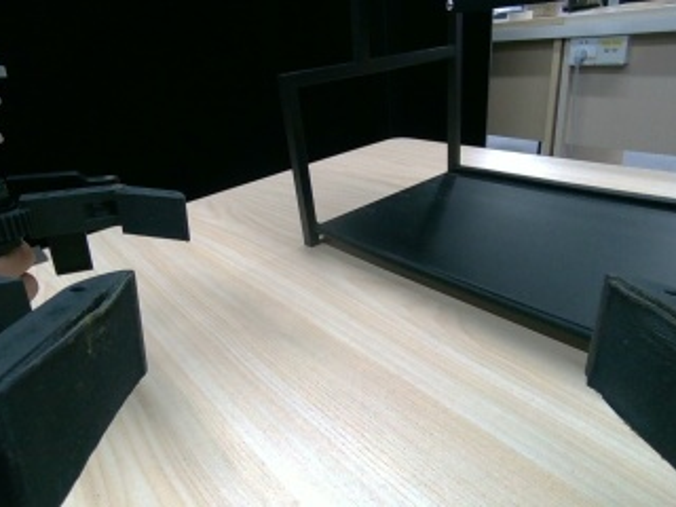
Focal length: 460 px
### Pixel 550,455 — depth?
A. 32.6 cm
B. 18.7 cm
B. 18.7 cm

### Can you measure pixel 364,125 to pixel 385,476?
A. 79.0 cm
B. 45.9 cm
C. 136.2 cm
C. 136.2 cm

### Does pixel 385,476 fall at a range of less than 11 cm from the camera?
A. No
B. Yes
A. No

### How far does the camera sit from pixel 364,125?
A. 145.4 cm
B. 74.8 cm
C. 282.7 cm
A. 145.4 cm

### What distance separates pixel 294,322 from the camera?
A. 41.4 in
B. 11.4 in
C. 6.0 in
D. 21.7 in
B. 11.4 in

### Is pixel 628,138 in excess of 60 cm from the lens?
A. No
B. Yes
B. Yes

